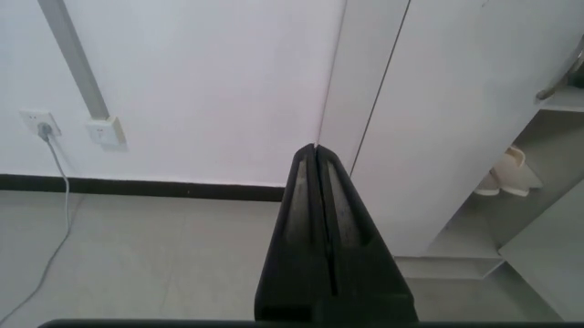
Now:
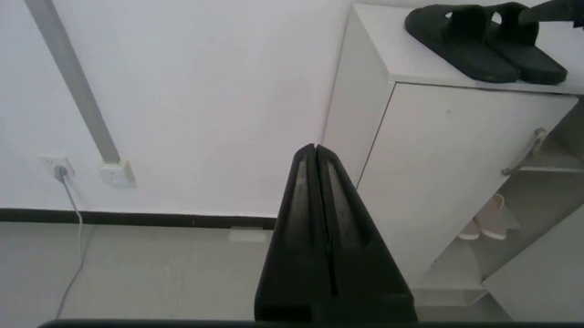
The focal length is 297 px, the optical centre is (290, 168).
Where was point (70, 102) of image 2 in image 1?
[53, 43]
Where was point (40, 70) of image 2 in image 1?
[18, 2]
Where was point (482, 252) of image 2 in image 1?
[499, 218]
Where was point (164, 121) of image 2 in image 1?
[156, 68]
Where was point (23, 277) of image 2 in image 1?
[2, 246]
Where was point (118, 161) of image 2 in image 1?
[106, 117]
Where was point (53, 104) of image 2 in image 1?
[34, 45]
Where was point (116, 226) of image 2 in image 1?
[106, 196]
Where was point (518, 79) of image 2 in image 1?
out of view
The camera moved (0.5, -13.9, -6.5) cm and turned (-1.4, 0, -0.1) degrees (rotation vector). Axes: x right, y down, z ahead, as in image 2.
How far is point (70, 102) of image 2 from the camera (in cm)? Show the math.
Same point in image 1: (53, 43)
Lens distortion: small
Corrected for the turn = (53, 43) rotated by (1.4, 0, 0.1) degrees = (51, 34)
Shift in y = 34 - 102 = -68 px
Pixels from centre = 34 - 168 = -134 px
Depth = (focal length * move down - pixels from centre * move ahead) / shift = (297 * (-13.9) - (-134) * (-6.5)) / (-68) = (-4128.3 - 871) / (-68) = -4999.3 / (-68) = 73.5 cm
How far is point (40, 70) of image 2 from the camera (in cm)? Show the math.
Same point in image 1: (18, 2)
Lens distortion: small
Corrected for the turn = (18, 2) rotated by (1.4, 0, 0.1) degrees = (14, -8)
Shift in y = -8 - 70 = -78 px
Pixels from centre = -8 - 168 = -176 px
Depth = (focal length * move down - pixels from centre * move ahead) / shift = (297 * (-13.9) - (-176) * (-6.5)) / (-78) = (-4128.3 - 1144) / (-78) = -5272.3 / (-78) = 67.6 cm
